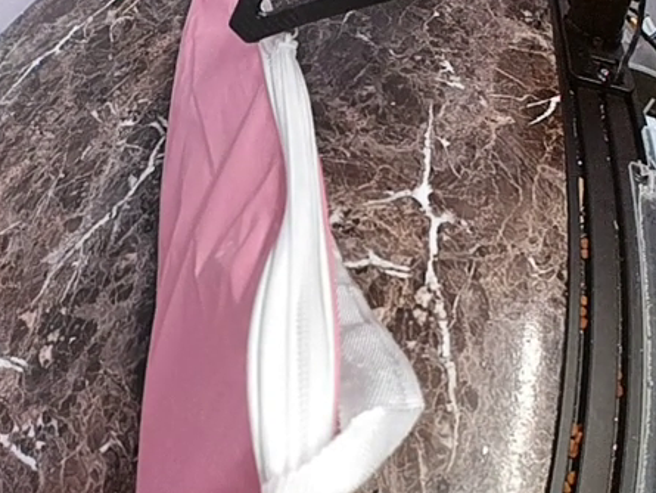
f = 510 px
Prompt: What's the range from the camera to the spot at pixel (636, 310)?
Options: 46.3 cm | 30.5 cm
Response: 30.5 cm

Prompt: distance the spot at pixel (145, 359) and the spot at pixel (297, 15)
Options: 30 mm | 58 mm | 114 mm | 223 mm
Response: 223 mm

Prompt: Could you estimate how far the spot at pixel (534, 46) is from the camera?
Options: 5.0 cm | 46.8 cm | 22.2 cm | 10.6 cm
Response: 46.8 cm

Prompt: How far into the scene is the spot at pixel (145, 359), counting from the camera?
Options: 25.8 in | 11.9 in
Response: 11.9 in

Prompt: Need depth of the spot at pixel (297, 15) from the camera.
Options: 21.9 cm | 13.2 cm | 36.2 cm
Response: 21.9 cm

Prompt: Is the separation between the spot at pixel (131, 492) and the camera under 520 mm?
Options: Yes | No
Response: Yes

